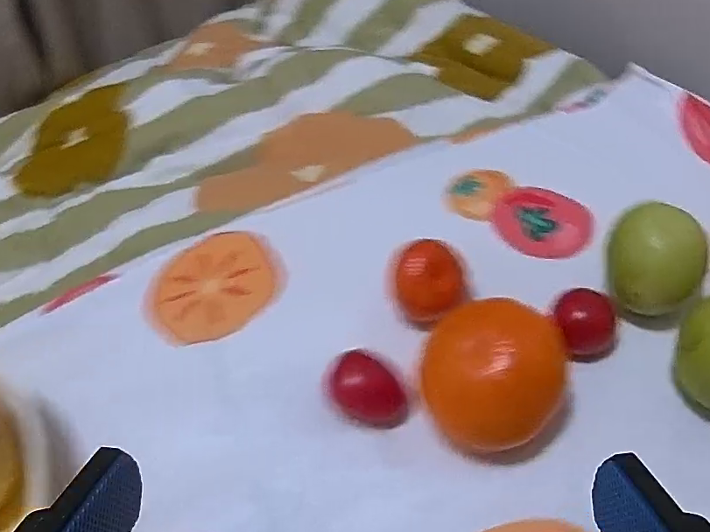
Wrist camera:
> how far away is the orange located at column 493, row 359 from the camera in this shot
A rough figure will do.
The depth is 19 cm.
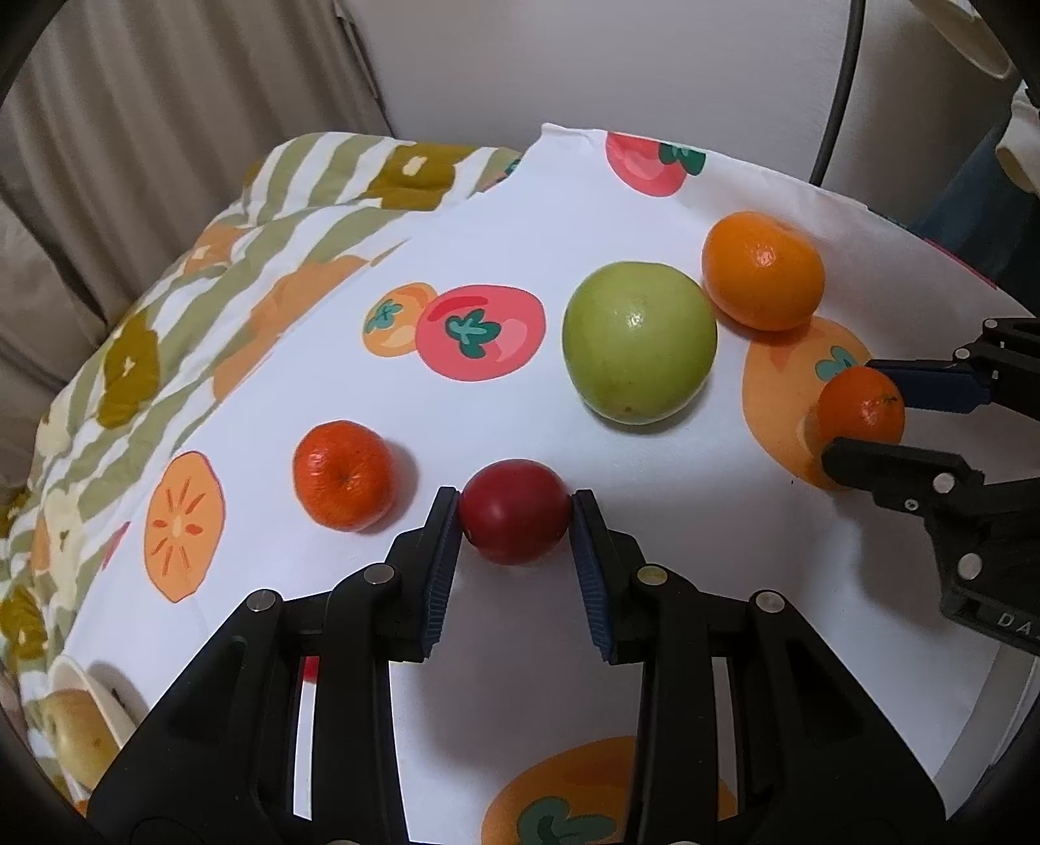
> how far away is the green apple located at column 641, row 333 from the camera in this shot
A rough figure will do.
The depth is 11 cm.
